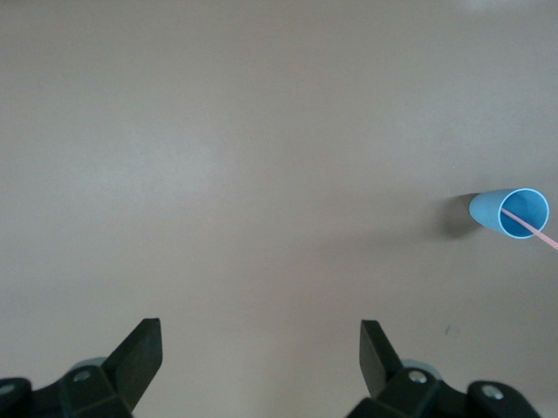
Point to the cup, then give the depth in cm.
column 510, row 212, 54.7 centimeters
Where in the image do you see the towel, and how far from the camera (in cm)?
No towel in view, so I can't say.
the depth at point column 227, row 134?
Estimated at 59.1 centimeters.
